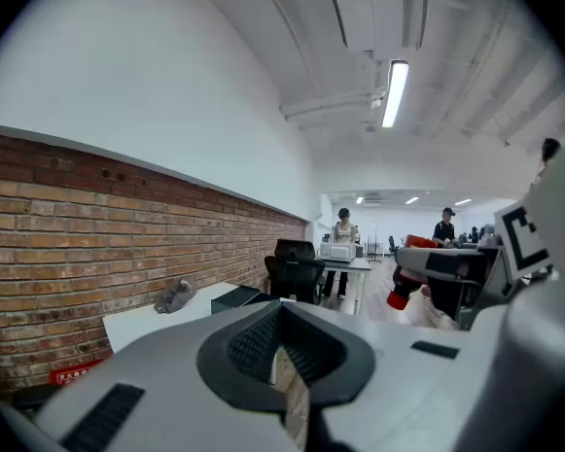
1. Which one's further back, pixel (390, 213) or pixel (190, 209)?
Pixel (390, 213).
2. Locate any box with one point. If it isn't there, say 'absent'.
(240, 296)
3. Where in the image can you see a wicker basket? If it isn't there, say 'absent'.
absent
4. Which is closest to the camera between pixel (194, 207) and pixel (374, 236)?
Pixel (194, 207).
